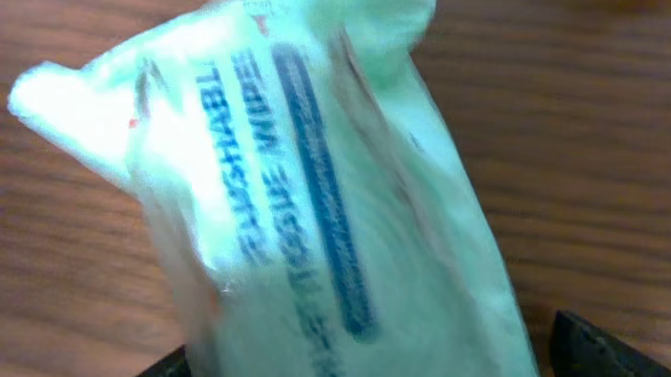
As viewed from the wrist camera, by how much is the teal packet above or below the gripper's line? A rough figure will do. 0.06 m up
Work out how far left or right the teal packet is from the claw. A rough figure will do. 0.02 m to the left
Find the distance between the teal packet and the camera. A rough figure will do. 0.06 m
